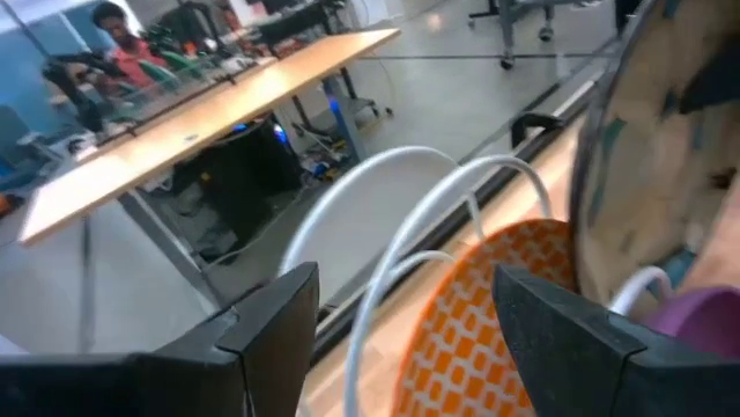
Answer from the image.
Give the horizontal offset in the image from the fingertips to the orange-patterned plate at pixel (458,378). A rough figure will do.
Right: 3 cm.

Determine the axial distance between the fingertips and the orange-patterned plate at pixel (458,378). A rough figure will do.
5 cm.

How far up or down in the gripper frame must the TCP shift to be aligned with the orange-patterned plate at pixel (458,378)? A rough figure will do.
Down: 9 cm.

